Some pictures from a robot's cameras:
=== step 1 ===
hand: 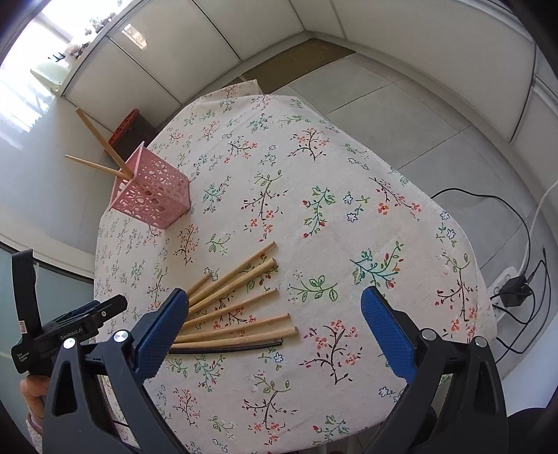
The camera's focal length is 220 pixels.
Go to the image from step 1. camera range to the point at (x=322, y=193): 21 cm
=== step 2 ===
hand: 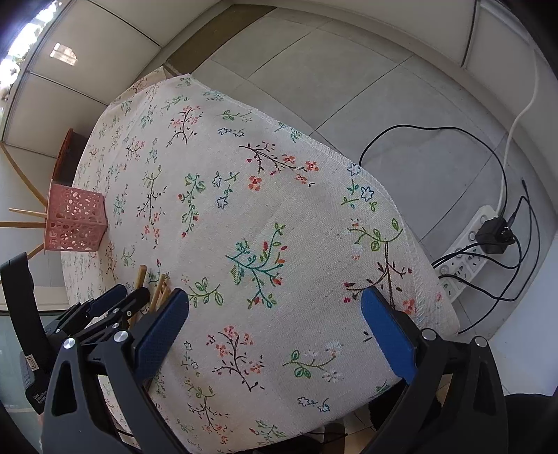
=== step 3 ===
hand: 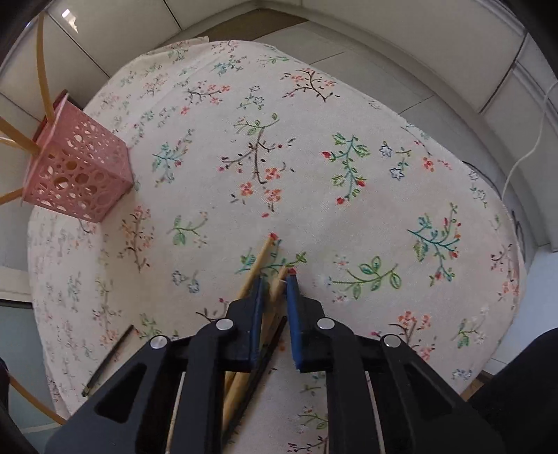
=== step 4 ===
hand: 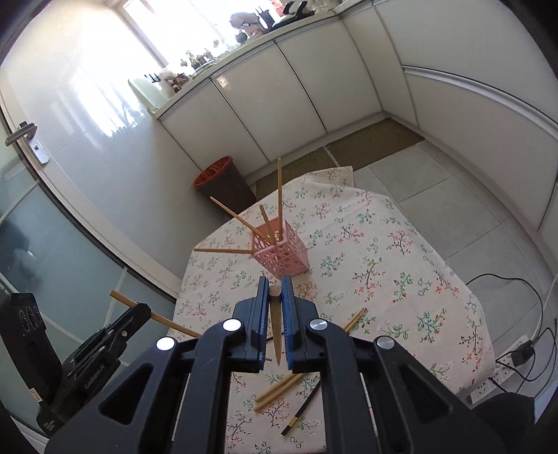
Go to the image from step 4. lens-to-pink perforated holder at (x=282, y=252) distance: 38 cm
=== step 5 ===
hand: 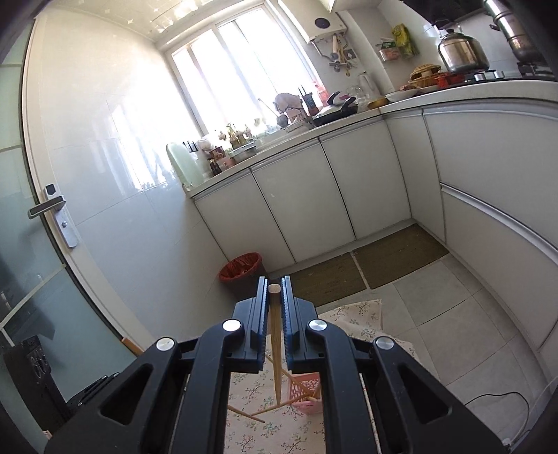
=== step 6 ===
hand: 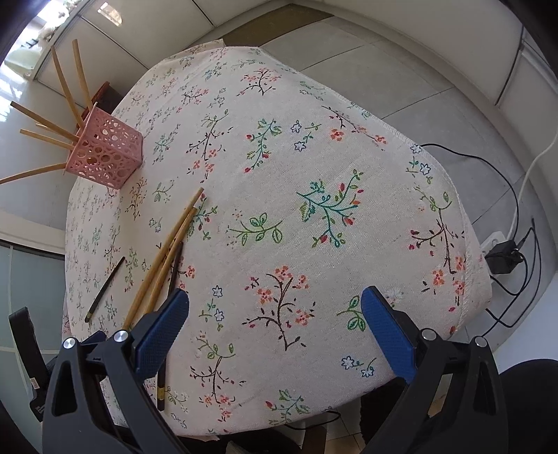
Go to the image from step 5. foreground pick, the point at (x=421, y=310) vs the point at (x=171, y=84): the point at (x=421, y=310)
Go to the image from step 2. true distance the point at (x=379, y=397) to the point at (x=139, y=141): 36 cm
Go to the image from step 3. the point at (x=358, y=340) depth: 7 cm
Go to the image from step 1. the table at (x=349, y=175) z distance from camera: 20 cm
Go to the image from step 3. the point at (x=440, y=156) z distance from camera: 14 cm
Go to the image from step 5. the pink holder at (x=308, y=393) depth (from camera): 35 cm
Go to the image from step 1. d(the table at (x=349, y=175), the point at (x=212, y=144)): 24 cm
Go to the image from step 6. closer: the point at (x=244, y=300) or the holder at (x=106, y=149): the point at (x=244, y=300)
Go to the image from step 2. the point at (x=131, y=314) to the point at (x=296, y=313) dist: 15 cm
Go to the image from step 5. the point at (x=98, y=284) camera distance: 40 cm
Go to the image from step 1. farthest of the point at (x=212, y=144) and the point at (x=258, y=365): the point at (x=212, y=144)
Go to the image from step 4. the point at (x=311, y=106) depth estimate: 106 cm
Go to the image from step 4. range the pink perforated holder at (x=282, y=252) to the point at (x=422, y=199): 62 cm
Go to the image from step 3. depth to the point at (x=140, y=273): 15 cm
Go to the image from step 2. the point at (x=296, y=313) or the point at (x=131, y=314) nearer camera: the point at (x=296, y=313)
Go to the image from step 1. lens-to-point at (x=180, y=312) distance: 10 cm
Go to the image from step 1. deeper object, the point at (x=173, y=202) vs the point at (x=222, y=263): the point at (x=173, y=202)
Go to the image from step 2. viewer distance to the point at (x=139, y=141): 22 cm
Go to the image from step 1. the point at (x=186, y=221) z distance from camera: 29 cm
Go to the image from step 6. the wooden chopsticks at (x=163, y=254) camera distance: 19 cm
